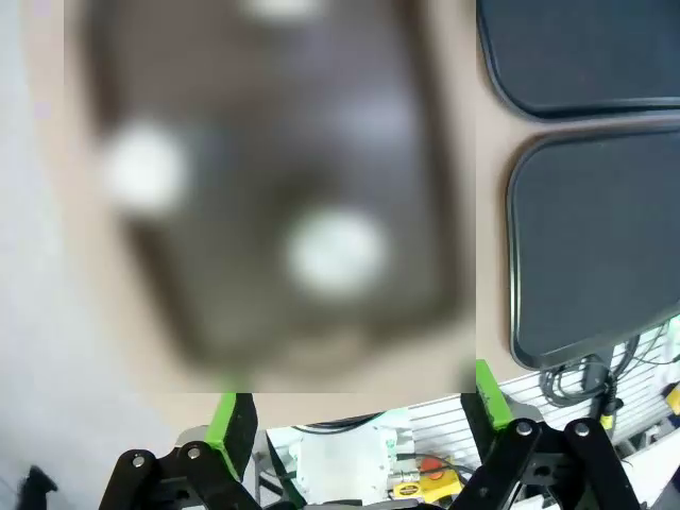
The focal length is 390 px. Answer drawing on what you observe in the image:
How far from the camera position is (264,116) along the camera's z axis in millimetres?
290

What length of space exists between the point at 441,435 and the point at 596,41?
0.650m

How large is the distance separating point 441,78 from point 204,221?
0.236 meters

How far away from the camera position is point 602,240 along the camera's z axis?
343 mm

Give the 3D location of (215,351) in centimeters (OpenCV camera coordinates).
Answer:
(-12.8, 9.3, 37.3)

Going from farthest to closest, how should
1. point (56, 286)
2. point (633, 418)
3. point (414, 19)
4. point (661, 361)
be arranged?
point (633, 418) > point (661, 361) > point (56, 286) > point (414, 19)

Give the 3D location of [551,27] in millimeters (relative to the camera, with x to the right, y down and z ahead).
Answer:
(190, -209, 263)

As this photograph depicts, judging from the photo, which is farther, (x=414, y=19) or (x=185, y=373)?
(x=185, y=373)

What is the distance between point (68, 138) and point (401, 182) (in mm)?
311

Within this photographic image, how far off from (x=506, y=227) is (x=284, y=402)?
293 millimetres

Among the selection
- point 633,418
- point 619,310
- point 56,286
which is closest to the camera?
point 56,286

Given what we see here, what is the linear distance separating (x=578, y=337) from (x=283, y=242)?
1.162ft

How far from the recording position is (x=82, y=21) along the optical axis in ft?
0.778

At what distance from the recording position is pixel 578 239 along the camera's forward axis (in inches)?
13.46

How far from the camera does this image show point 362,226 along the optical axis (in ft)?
1.079

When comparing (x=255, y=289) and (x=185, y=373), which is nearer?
(x=255, y=289)

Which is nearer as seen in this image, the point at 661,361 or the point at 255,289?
the point at 255,289

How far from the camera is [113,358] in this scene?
0.381 m

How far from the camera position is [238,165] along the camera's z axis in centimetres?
30.4

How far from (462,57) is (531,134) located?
0.093 metres

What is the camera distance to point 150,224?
1.046 ft

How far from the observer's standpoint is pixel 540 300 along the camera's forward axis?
0.366 metres

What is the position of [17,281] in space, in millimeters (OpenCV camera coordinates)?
(-382, 25, 340)
